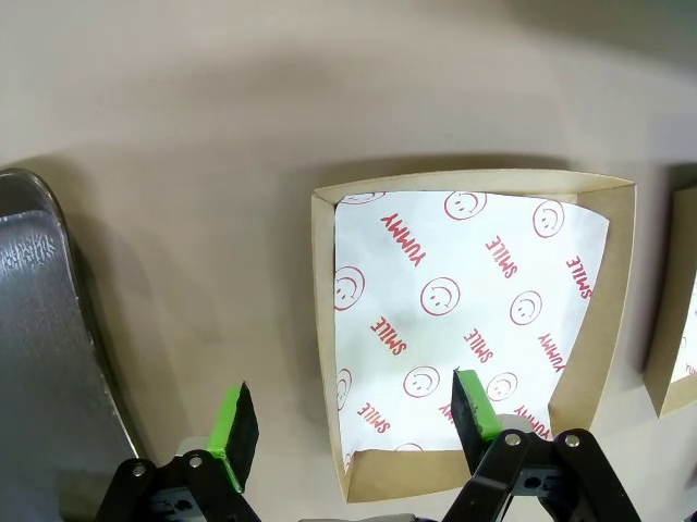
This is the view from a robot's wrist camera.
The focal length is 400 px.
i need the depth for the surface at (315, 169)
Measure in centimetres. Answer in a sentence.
In camera coordinates, the surface at (315, 169) has a depth of 14.9 cm.

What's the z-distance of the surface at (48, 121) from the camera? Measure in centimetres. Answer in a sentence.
Relative to the camera, the surface at (48, 121) sits at a depth of 13.1 cm.

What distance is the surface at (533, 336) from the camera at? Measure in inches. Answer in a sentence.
The depth of the surface at (533, 336) is 7.0 in.

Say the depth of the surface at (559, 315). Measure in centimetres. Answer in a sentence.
In this image, the depth of the surface at (559, 315) is roughly 17.5 cm.

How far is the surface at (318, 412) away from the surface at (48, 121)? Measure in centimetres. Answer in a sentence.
As the crow flies, the surface at (318, 412) to the surface at (48, 121) is 18.7 cm.

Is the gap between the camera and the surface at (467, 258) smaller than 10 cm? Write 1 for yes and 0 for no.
0

